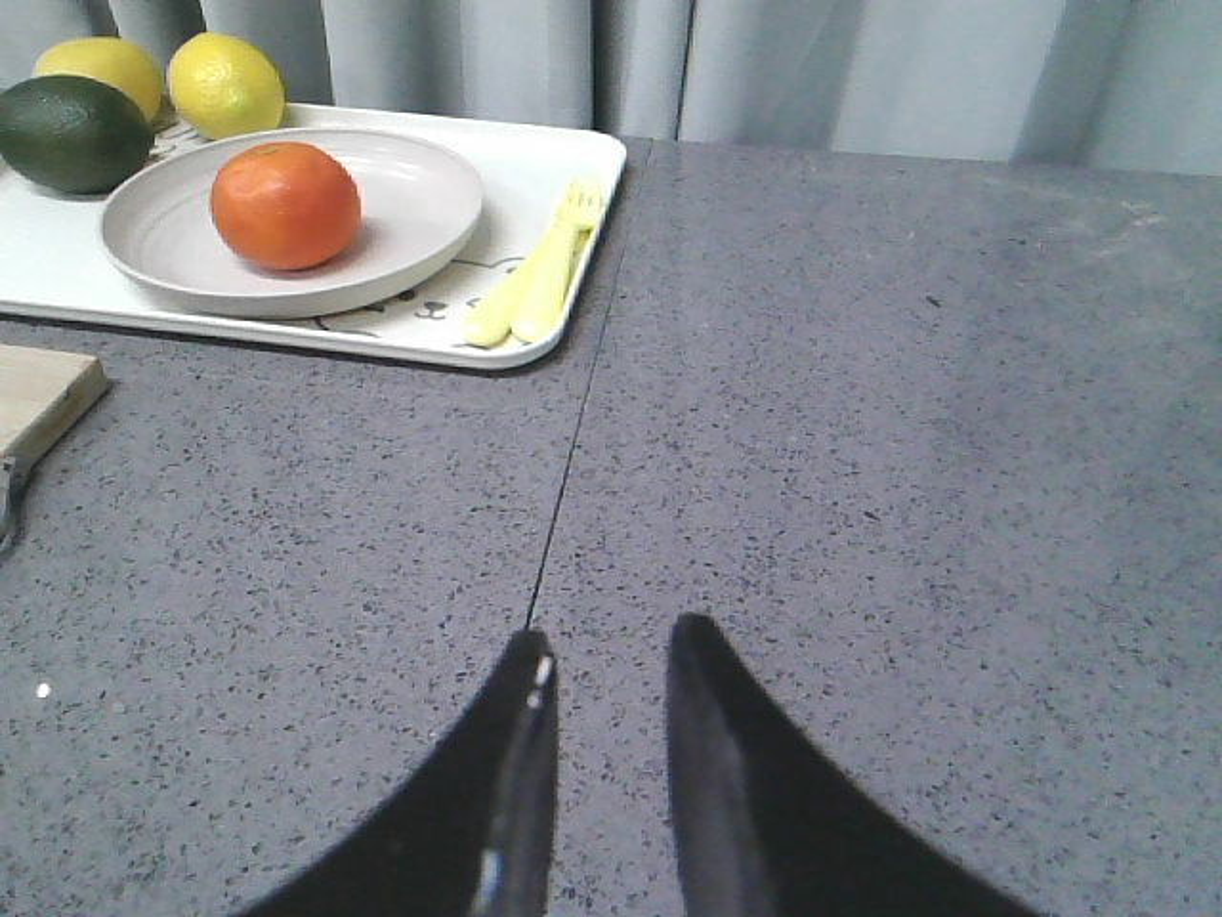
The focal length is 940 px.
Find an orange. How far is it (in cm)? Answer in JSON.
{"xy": [287, 201], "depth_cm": 46.1}
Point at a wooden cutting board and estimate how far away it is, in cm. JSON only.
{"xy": [48, 386], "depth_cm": 40.0}
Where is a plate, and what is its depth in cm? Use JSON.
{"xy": [422, 191], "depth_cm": 57.7}
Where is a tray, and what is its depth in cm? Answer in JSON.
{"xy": [58, 272], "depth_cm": 50.0}
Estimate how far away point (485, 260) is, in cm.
51.8
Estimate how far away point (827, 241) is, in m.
0.551
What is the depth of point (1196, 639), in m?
0.329
